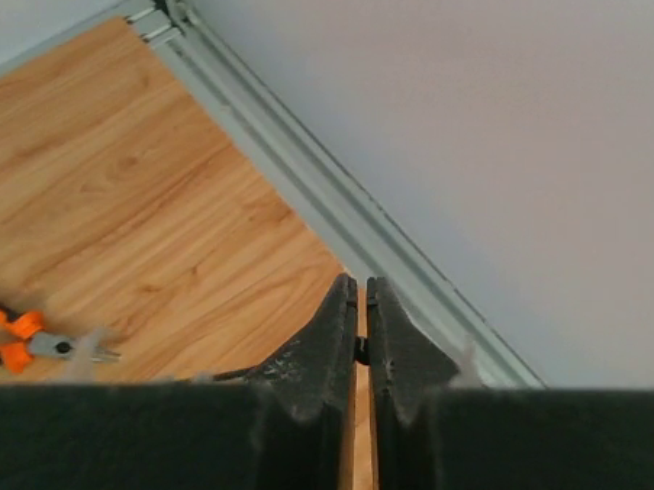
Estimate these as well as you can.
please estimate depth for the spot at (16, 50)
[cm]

55.9 centimetres

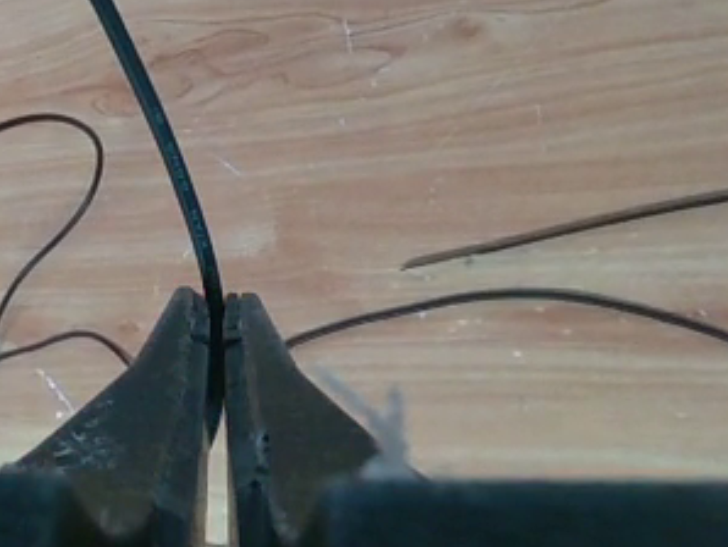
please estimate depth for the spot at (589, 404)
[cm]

35.8 centimetres

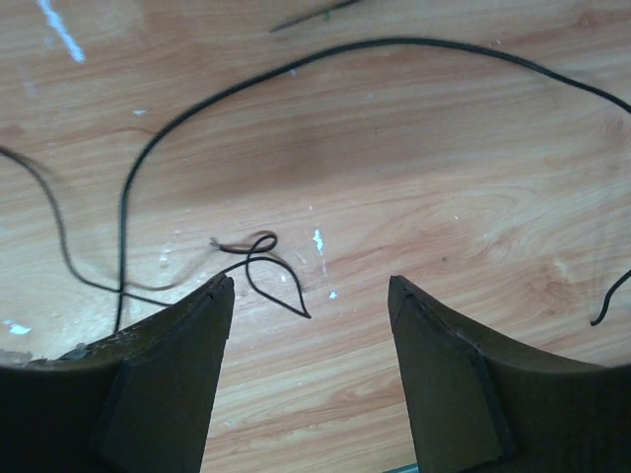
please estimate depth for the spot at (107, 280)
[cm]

19.0 centimetres

